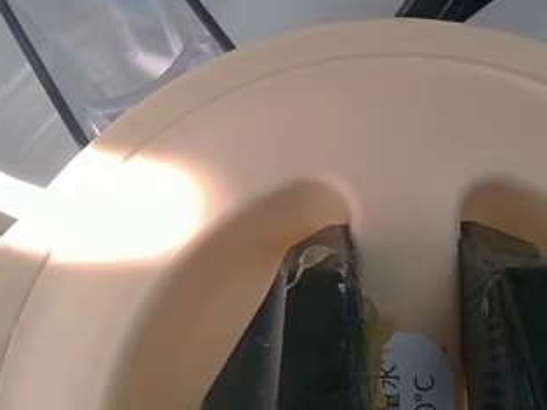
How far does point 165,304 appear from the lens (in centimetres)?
9.7

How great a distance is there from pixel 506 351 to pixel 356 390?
0.017m

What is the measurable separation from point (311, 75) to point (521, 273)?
0.047m

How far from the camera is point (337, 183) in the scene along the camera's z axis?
0.324 feet

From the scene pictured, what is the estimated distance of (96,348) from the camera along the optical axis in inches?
3.66

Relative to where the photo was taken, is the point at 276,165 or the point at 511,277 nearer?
the point at 511,277

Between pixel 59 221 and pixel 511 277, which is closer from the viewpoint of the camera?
pixel 511 277

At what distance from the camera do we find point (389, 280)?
0.304 feet

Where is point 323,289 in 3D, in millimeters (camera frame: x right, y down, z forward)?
(6, 9, 77)

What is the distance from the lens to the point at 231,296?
0.103 m

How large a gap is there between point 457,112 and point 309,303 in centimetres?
4.5

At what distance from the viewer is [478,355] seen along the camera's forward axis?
8.1 cm

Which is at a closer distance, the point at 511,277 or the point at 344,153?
the point at 511,277

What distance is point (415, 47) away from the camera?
0.108m

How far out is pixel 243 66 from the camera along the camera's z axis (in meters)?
0.108

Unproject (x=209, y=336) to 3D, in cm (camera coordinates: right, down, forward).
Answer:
(-0.9, 1.9, 10.2)

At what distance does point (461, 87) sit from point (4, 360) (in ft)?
0.249

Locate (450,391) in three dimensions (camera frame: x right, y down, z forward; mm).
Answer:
(23, 25, 89)

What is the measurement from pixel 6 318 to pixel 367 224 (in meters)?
0.051

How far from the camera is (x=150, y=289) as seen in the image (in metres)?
0.095

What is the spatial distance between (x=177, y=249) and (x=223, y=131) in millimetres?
19
